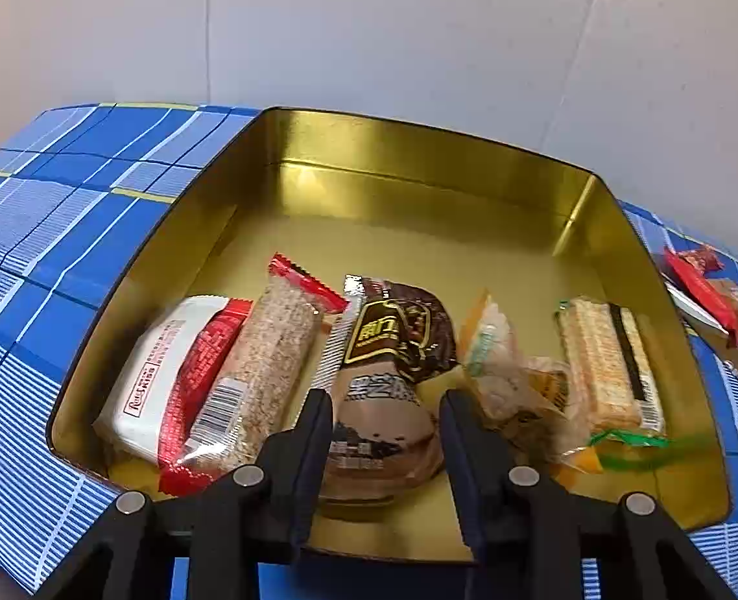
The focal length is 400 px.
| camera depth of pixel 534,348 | 216 mm |
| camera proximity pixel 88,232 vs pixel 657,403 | Pixel 657,403 |
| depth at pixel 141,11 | 324 mm |
